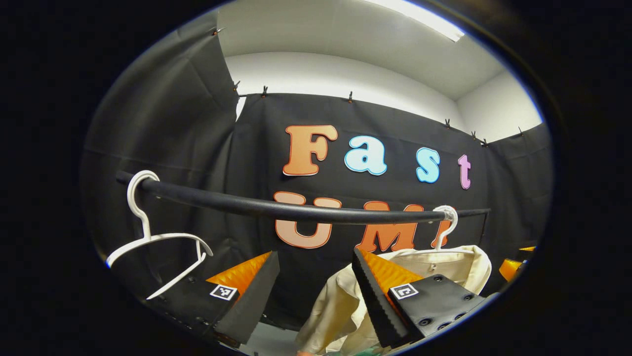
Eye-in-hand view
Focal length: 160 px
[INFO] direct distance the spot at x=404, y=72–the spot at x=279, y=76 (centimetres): 184.4
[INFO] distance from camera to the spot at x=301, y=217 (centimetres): 13.2
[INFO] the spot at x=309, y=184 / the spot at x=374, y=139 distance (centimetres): 44.1
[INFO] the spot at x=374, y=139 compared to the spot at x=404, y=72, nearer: spot at x=374, y=139
